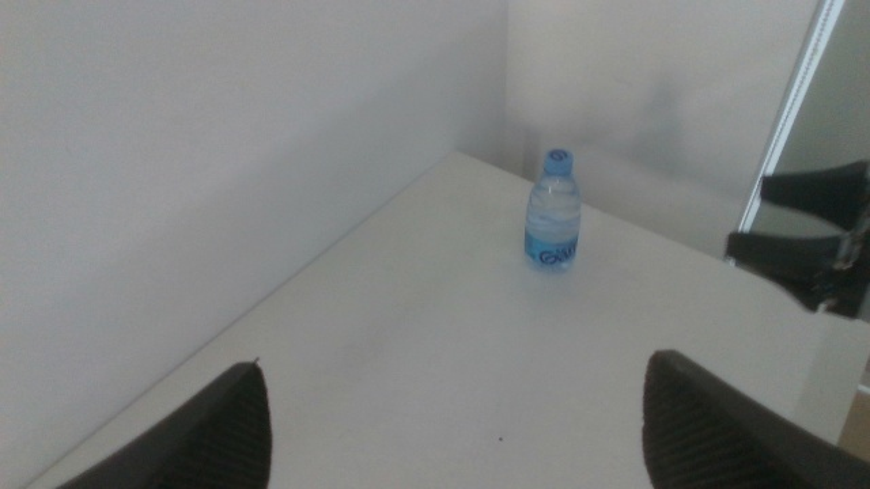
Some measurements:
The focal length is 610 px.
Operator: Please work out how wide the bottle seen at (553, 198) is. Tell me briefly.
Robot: 5.9 cm
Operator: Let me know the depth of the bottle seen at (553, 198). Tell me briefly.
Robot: 68.6 cm or so.
